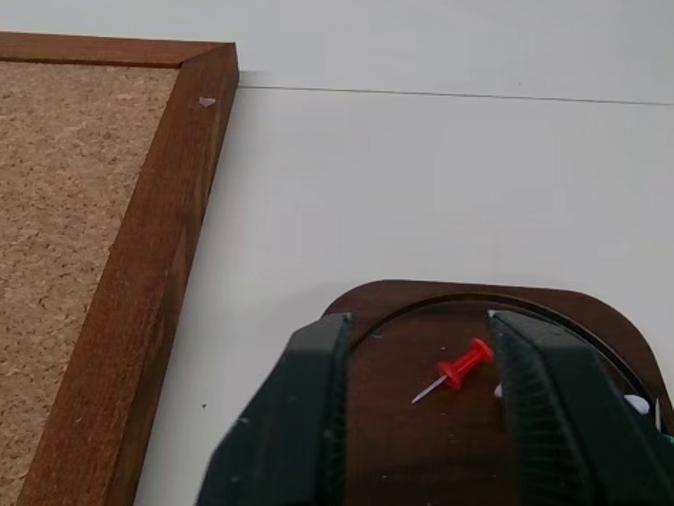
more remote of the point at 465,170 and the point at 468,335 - the point at 465,170
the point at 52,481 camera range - 11.6 centimetres
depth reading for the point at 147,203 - 17.4 centimetres
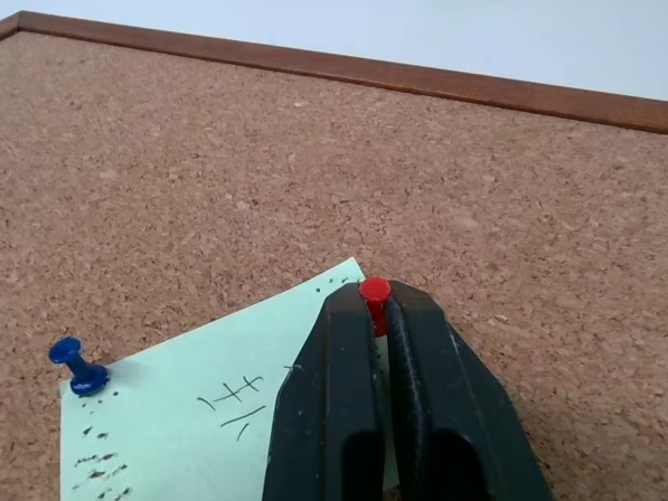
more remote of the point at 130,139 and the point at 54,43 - the point at 54,43
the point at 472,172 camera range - 13.9 centimetres
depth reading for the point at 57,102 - 18.5 centimetres
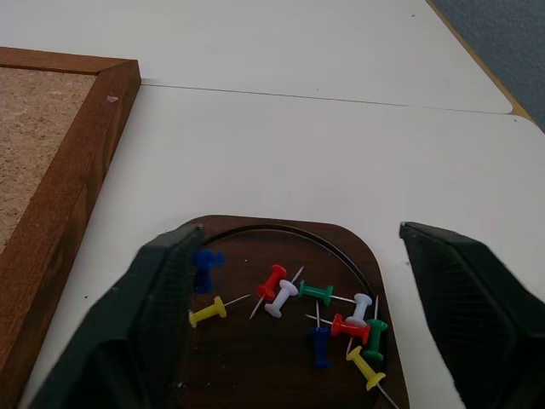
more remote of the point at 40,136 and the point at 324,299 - the point at 40,136
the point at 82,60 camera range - 20.3 centimetres
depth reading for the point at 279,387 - 11.9 centimetres
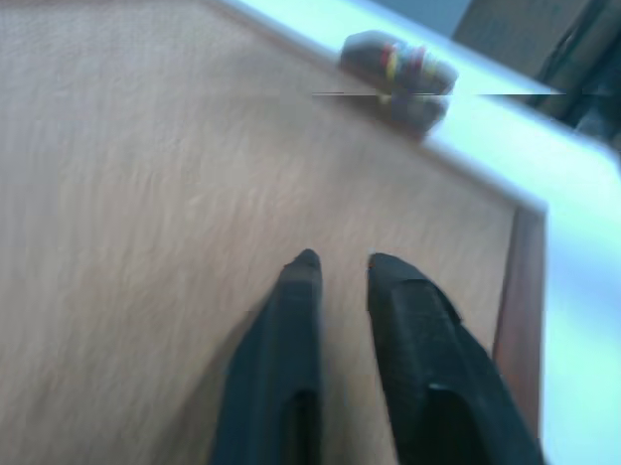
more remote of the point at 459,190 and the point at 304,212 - the point at 459,190
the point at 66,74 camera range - 16.3 centimetres
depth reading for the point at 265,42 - 28.5 centimetres
